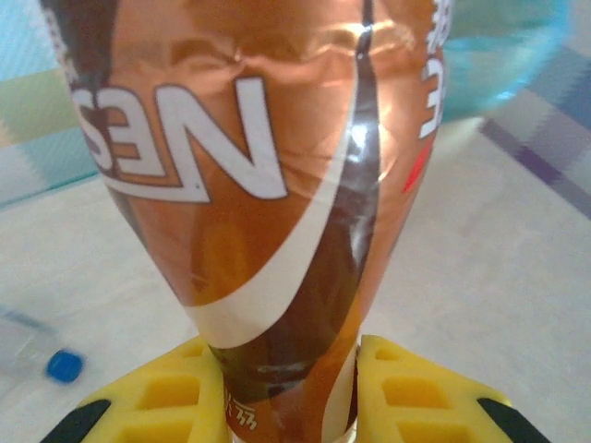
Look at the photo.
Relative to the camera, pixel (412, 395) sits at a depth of 6.4 cm.
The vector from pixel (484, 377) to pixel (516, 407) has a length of 4.3 cm.
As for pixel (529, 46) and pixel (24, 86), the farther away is pixel (24, 86).
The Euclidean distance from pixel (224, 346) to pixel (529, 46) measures 33.5 cm.
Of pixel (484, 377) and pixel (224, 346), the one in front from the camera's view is pixel (224, 346).
